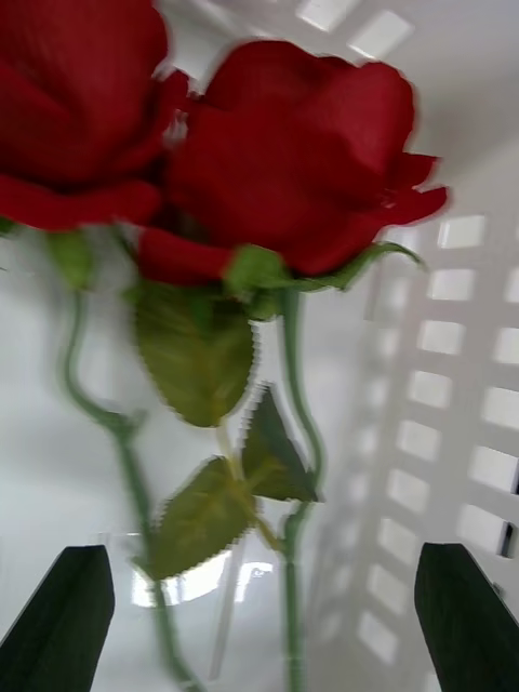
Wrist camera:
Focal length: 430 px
depth of pixel (154, 358)
a) 26.8 centimeters b) 14.6 centimeters
b
The slotted wall seen at (454, 369) — depth?
a) 7.7 centimeters b) 4.9 centimeters c) 12.2 centimeters d) 19.4 centimeters
d
Find the distance between pixel (399, 2) and the camera.
a) 24.3 centimeters b) 13.7 centimeters
b
Pixel (331, 398): less than 30 centimeters from camera?
a) Yes b) No
a
Verify: pixel (349, 269) has smaller depth from the camera than pixel (236, 589).
a) Yes b) No
a
Give me the depth of pixel (302, 666).
a) 130.2 centimeters b) 21.2 centimeters c) 38.8 centimeters d) 71.1 centimeters
b
Length of the straight line joining the slotted wall seen at (454, 369) and pixel (302, 666)?
a) 16.7 centimeters b) 29.3 centimeters
a
